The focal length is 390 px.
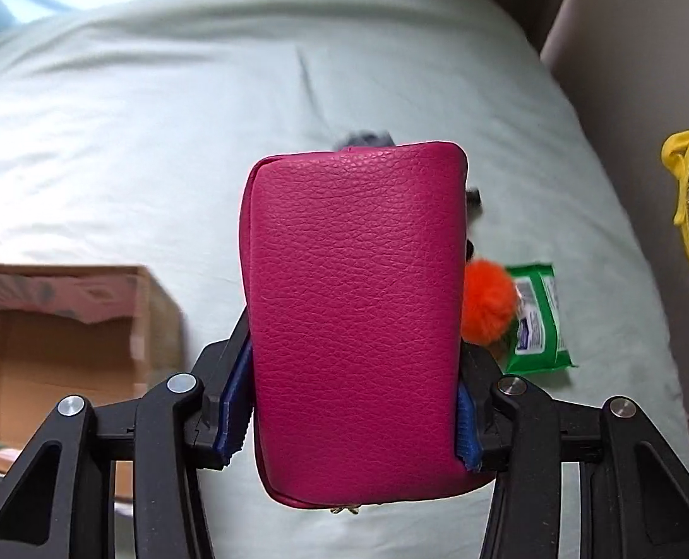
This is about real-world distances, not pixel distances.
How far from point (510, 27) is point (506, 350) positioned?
537 mm

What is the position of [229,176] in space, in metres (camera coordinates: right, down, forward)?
(-0.116, -0.101, 0.366)

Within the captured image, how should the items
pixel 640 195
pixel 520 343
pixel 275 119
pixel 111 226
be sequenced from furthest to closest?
pixel 640 195 → pixel 275 119 → pixel 111 226 → pixel 520 343

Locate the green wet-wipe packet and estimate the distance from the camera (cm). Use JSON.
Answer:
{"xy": [535, 325], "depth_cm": 29.7}

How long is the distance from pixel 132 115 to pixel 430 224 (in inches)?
17.50

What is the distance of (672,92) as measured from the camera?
0.38 metres

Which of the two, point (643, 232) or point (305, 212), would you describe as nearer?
point (305, 212)

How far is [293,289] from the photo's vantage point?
91mm

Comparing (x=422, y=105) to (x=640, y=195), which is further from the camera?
(x=640, y=195)

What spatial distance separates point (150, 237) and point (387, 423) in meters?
0.32

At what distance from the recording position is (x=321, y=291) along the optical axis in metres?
0.09

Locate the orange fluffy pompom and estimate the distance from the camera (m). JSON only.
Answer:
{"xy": [487, 300], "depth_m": 0.274}

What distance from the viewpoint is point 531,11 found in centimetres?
58.0

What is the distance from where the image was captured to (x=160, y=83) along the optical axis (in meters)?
0.41

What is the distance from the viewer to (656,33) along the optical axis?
0.37 meters

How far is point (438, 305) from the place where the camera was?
86 millimetres

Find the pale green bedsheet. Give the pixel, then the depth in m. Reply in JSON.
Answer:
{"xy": [108, 155], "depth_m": 0.363}

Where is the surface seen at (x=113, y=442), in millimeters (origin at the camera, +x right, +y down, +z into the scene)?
(-50, 38, 69)

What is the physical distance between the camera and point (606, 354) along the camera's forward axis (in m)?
0.32

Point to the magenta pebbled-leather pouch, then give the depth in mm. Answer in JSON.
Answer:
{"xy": [355, 325], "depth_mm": 88}

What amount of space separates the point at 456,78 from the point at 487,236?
23.9 cm

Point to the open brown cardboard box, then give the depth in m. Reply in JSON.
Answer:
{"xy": [33, 357], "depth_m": 0.271}
